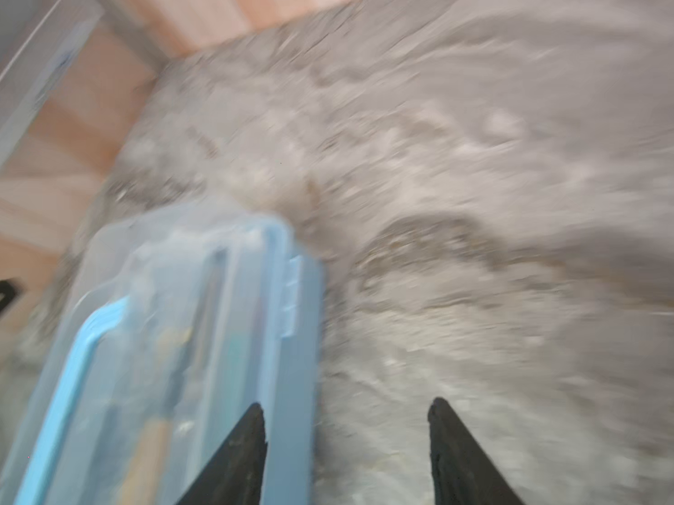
Input: Relative to the camera, is the spot at x=415, y=73 farther off than the spot at x=27, y=231? Reply YES or NO.
Output: NO
Input: Which is closest to the camera between the spot at x=392, y=109 and the spot at x=657, y=325?
Output: spot at x=657, y=325
Input: Going by depth from the camera, is the spot at x=531, y=437 the nearer one relative to the spot at x=309, y=399? Reply YES or NO.
Output: YES
